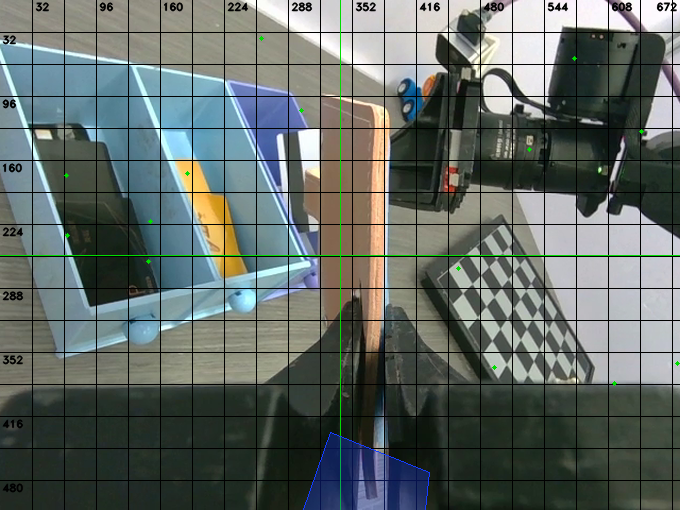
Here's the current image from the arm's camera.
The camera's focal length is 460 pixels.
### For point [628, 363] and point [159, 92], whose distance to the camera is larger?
point [628, 363]

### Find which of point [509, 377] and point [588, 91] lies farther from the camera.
point [509, 377]

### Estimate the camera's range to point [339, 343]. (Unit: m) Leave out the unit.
0.106

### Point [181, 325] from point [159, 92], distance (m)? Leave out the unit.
0.172

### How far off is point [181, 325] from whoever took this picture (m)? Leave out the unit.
0.336

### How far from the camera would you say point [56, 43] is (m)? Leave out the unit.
0.373

